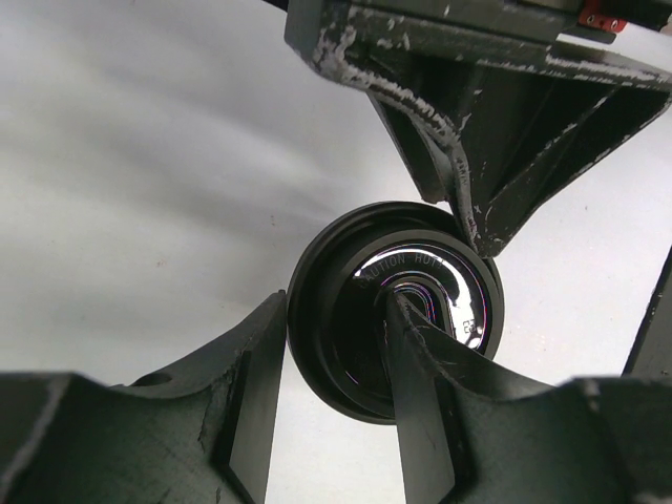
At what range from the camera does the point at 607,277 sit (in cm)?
29.2

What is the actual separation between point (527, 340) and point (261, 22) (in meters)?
0.26

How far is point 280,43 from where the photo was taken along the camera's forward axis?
224mm

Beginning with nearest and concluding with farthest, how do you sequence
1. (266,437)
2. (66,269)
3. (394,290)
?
(266,437)
(394,290)
(66,269)

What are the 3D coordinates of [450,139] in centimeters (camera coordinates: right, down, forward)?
(2.6, -2.7, 9.6)

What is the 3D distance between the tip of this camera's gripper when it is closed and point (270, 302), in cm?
2.5

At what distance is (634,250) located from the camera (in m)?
0.30

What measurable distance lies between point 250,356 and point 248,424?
1.4cm

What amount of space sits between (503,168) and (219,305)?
0.548 feet

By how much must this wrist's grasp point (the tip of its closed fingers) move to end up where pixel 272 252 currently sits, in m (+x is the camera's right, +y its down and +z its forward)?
(-0.037, -0.019, 0.085)

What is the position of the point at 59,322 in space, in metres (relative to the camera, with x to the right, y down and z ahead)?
(-0.146, 0.035, 0.212)

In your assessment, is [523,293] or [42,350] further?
[523,293]

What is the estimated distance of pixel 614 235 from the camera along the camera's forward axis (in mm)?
290

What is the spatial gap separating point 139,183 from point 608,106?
0.21 m

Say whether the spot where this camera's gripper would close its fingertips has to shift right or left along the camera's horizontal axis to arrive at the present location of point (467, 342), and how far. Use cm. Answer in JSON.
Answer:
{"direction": "right", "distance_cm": 4.9}

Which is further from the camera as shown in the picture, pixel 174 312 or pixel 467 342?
pixel 174 312

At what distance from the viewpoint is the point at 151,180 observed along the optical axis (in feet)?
0.71

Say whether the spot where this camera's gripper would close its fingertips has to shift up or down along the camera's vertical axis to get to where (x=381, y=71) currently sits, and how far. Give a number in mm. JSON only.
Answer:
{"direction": "up", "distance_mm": 52}

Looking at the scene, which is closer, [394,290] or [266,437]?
[266,437]

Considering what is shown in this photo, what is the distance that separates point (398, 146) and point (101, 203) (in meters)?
0.16

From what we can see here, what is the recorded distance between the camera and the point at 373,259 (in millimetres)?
140

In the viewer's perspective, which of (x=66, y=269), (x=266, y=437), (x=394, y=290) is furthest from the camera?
(x=66, y=269)

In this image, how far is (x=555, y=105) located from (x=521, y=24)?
0.04 metres

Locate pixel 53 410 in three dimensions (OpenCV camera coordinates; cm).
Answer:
(-2.4, 1.3, 3.4)

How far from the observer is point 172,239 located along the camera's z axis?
0.22 meters

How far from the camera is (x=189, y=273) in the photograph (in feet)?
0.74

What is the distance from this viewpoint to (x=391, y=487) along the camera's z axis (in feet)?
0.88
